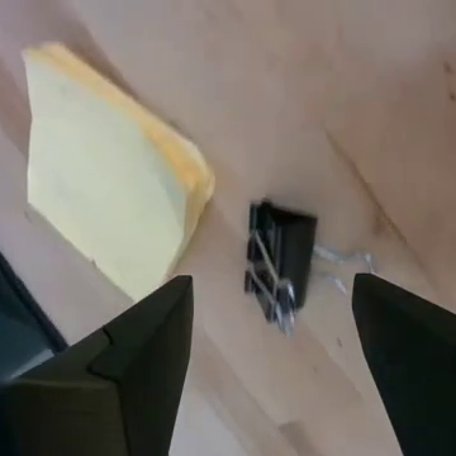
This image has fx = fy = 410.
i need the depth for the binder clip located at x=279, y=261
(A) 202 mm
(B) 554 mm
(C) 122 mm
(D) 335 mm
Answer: (C)
